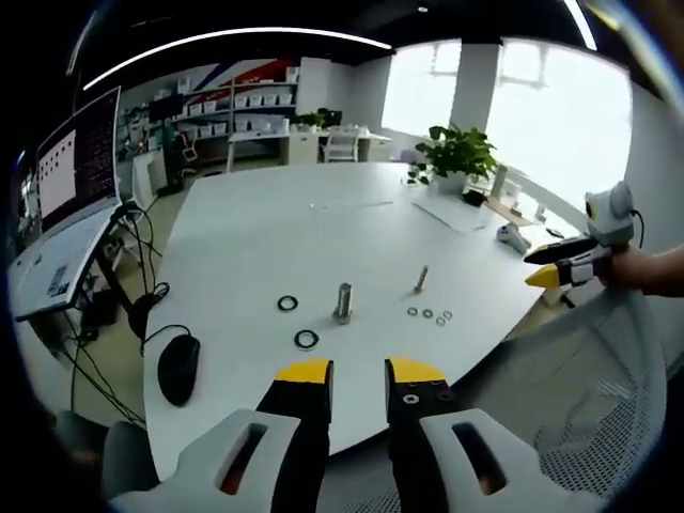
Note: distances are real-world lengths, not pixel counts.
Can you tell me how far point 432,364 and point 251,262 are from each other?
0.396 meters

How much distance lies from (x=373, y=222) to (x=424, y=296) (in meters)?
0.301

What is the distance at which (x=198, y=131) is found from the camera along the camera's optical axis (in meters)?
3.338

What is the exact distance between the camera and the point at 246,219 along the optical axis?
59.1 centimetres

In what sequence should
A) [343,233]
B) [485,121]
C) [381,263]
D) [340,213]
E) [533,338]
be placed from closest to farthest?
1. [533,338]
2. [381,263]
3. [343,233]
4. [340,213]
5. [485,121]

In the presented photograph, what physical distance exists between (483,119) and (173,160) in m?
4.944

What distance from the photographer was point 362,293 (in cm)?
41.4

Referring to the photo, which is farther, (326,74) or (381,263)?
(326,74)

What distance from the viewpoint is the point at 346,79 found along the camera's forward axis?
13.988ft

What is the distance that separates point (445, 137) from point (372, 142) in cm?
258.7

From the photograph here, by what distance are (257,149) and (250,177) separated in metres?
4.161

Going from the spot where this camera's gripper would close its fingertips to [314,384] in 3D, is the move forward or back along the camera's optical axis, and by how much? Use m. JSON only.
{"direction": "back", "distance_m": 0.041}

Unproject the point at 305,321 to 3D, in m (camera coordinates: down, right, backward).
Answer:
(0.097, -0.080, -0.347)

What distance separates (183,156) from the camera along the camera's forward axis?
114.00 inches

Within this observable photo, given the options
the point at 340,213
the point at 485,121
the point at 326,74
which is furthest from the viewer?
the point at 326,74

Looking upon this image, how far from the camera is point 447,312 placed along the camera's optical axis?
15.52 inches

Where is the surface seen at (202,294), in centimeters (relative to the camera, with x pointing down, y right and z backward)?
(6.4, -28.7, -35.1)

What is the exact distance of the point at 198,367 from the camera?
24.2cm

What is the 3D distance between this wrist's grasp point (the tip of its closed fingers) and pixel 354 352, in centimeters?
20.6

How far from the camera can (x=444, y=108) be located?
280.2 cm

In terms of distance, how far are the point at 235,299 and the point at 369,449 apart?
1.048 ft

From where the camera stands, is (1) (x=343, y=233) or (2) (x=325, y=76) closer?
(1) (x=343, y=233)

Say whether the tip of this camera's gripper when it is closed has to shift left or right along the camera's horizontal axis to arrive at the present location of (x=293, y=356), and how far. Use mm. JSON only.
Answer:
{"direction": "left", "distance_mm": 86}

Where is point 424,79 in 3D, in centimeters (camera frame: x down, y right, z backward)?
(-313.9, 120.6, -286.8)

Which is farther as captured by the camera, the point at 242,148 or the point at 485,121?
the point at 242,148

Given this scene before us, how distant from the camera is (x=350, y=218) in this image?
2.143 feet

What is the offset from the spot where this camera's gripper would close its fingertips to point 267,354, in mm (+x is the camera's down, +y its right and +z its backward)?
(85, -124, -164)
